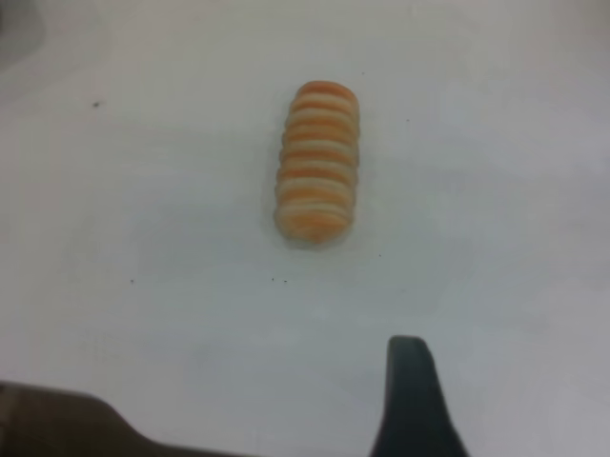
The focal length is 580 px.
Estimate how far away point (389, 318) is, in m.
0.445
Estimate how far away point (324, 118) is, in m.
0.471
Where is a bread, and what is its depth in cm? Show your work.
Position in the image: (318, 157)
Edges: (280, 158), (356, 166)
Apparent size = sqrt((356 - 280)^2 + (166 - 158)^2) = 76 px
Physical size ≈ 6.2 cm
Depth = focal length * physical size / apparent size = 580 * 6.2 / 76 = 47.3 cm
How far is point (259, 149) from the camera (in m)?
0.507
